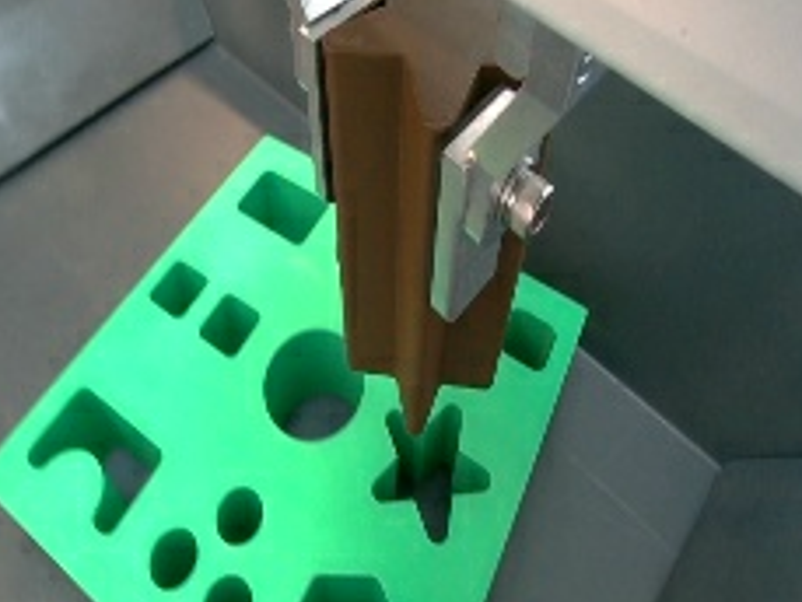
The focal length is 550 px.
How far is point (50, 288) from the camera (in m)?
0.38
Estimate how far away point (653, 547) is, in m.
0.30
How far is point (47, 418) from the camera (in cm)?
27.8
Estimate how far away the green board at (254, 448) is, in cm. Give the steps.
Physical size ≈ 23.1 cm
Opposite edges: (80, 353), (492, 578)
Apparent size = √((492 − 80)² + (578 − 353)²) = 469 px
Distance = focal length × physical size ÷ apparent size = 550 × 23.1 ÷ 469 = 27.1 cm
